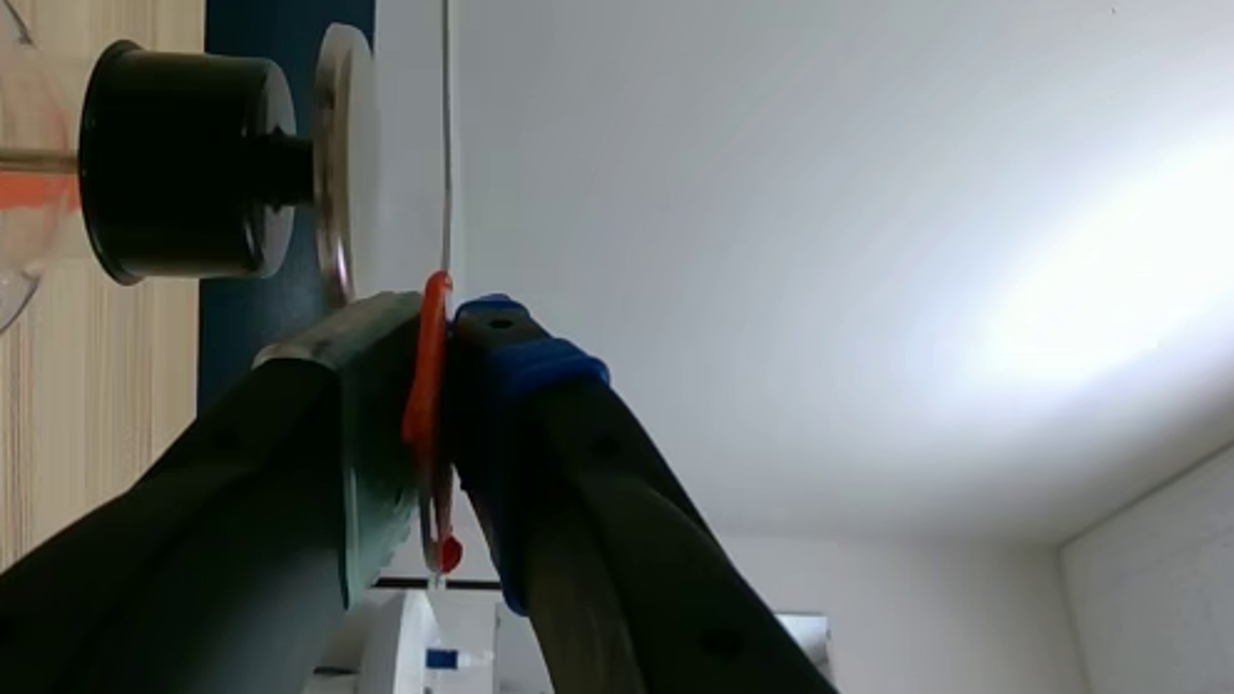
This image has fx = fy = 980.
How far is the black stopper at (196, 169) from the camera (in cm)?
15.0
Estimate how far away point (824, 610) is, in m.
2.509
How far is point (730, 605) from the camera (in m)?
0.069
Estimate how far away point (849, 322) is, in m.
1.714
